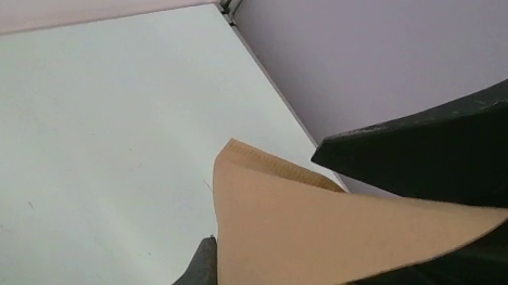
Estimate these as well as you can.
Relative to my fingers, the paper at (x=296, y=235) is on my right.
